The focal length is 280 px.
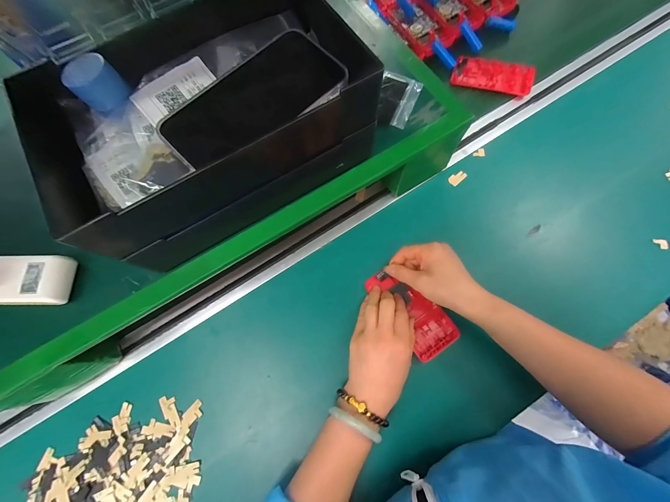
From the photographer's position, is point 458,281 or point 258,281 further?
point 258,281

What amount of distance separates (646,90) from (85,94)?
0.73 meters

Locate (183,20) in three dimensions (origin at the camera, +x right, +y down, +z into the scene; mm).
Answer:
(-145, -222, 273)

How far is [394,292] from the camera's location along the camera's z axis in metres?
0.37

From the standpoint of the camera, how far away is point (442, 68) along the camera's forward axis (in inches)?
18.68

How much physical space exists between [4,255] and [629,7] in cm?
111.9

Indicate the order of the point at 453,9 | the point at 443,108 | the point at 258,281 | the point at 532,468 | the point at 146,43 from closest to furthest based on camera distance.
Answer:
1. the point at 532,468
2. the point at 146,43
3. the point at 443,108
4. the point at 258,281
5. the point at 453,9

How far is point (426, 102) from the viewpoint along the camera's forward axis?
334mm

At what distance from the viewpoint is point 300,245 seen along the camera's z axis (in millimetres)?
407

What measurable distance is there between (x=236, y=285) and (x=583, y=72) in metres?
0.63

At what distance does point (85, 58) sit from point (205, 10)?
0.384 feet

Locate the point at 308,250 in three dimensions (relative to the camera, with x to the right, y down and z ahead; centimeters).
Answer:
(-3.7, -0.1, 40.0)

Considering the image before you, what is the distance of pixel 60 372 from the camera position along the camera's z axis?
30.4 centimetres

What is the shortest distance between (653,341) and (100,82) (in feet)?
3.07

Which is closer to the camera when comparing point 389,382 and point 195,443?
point 389,382

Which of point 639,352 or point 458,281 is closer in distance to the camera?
point 458,281

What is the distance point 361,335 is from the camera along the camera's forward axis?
0.32 m

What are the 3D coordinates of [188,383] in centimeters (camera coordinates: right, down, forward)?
(-18.3, 16.5, 35.5)

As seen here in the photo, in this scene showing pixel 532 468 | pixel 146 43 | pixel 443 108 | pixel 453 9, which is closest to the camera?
pixel 532 468

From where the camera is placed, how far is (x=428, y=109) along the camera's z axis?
0.33 meters

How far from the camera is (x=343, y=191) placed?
0.33 meters

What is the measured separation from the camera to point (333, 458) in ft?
0.96

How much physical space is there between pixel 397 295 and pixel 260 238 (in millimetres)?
183
